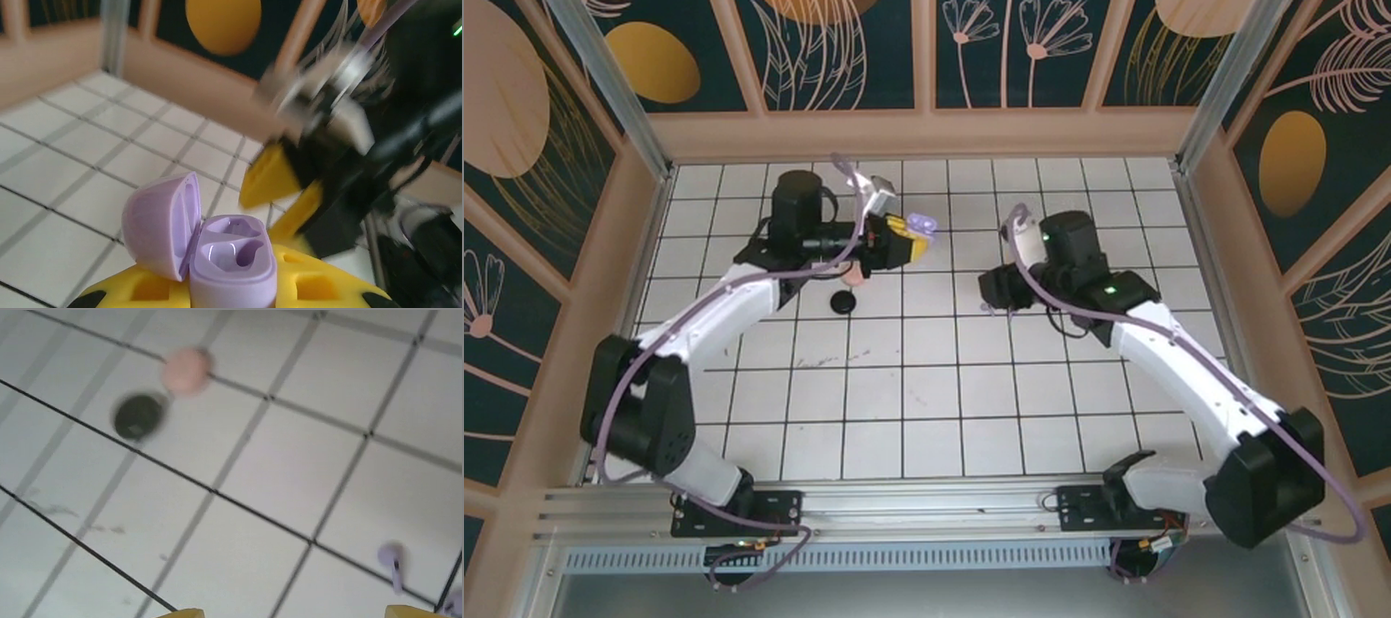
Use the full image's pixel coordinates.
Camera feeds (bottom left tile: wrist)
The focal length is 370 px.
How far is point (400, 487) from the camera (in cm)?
28.4
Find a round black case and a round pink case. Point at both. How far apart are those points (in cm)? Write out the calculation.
Round black case: at (139, 416), depth ≈ 34.9 cm
Round pink case: at (186, 370), depth ≈ 35.3 cm
Gap across the image ≈ 6.3 cm
Depth gap = 35.3 − 34.9 = 0.4 cm
Total distance = √(gap across the image² + depth gap²) = √(6.3² + 0.4²) = 6.3 cm
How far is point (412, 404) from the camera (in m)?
0.304
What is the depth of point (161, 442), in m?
0.355
